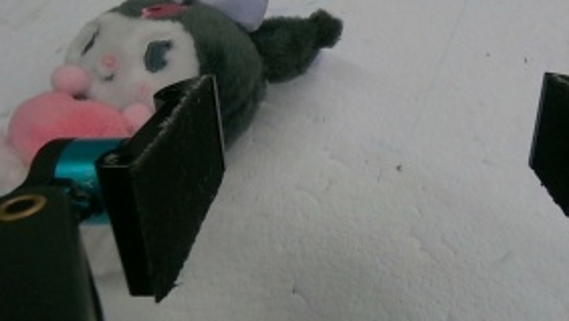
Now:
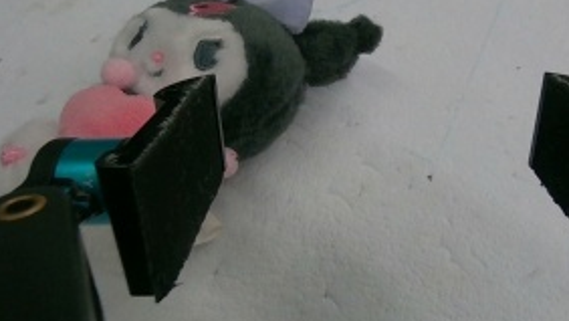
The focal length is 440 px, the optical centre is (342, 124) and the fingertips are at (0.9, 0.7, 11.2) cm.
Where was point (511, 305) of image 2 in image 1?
[482, 290]
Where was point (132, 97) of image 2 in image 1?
[81, 102]
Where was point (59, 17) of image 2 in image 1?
[24, 30]
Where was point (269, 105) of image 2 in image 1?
[224, 104]
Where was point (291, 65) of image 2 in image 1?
[246, 63]
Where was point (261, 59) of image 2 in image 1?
[212, 58]
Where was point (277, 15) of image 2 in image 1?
[231, 13]
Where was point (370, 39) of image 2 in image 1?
[329, 33]
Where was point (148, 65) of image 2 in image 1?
[99, 70]
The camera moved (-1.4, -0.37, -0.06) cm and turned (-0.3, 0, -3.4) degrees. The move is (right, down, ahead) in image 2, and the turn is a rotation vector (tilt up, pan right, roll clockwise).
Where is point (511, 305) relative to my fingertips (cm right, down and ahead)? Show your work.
Same point in image 1: (482, 290)
Lens distortion: small
Corrected for the turn = (482, 290) rotated by (0.3, 0, 3.4) degrees = (472, 295)
Disparity in x = 472 − 511 = -39 px
Pixels from centre = 472 − 342 = 130 px
Depth = (focal length × move right − pixels from centre × move ahead) ÷ disparity = (440 × (-1.4) − 130 × (-0.06)) ÷ (-39) = (-616 − (-7.8)) ÷ (-39) = -608.2 ÷ (-39) = 15.6 cm
Right of the camera = (x − centre x) × depth ÷ focal length = (511 − 342) × 15.6 ÷ 440 = 6.0 cm
Down from the camera = (y − centre y) × depth ÷ focal length = (305 − 124) × 15.6 ÷ 440 = 6.4 cm
From the fingertips = (right, down, depth) − fingertips = (6.0, 6.4, 15.6) − (0.9, 0.7, 11.2) = (5.1, 5.7, 4.4) cm
Is that point where the fingertips would close? no
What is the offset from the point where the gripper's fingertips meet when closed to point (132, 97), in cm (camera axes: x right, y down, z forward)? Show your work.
Same point in image 1: (81, 102)
Lens distortion: small
Corrected for the turn = (81, 102) rotated by (0.3, 0, 3.4) degrees = (83, 84)
Disparity in x = 83 − 132 = -49 px
Pixels from centre = 83 − 342 = -259 px
Depth = (focal length × move right − pixels from centre × move ahead) ÷ disparity = (440 × (-1.4) − (-259) × (-0.06)) ÷ (-49) = (-616 − 15.54) ÷ (-49) = -631.54 ÷ (-49) = 12.9 cm
Right of the camera = (x − centre x) × depth ÷ focal length = (132 − 342) × 12.9 ÷ 440 = -6.2 cm
Down from the camera = (y − centre y) × depth ÷ focal length = (97 − 124) × 12.9 ÷ 440 = -0.8 cm
From the fingertips = (right, down, depth) − fingertips = (-6.2, -0.8, 12.9) − (0.9, 0.7, 11.2) = (-7.1, -1.5, 1.7) cm
Is that point where the fingertips would close? no
